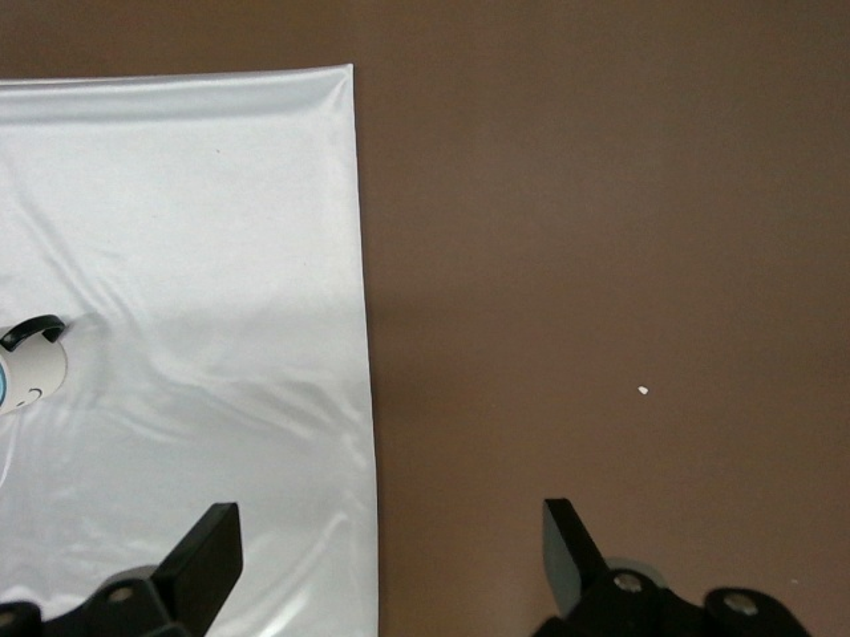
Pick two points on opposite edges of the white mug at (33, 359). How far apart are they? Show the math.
Real size: about 9.0 cm
Edge pixels: (33, 317), (33, 401)
Apparent size = 401 - 317 = 84 px
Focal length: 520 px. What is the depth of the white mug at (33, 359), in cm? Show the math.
Distance from the camera = focal length * real size / apparent size = 520 * 9.0 / 84 = 55.7 cm
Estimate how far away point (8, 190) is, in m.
0.557
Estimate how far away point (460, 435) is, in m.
0.583
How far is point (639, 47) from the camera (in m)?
0.515
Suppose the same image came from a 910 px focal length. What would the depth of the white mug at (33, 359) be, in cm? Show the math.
Distance from the camera = focal length * real size / apparent size = 910 * 9.0 / 84 = 97.5 cm
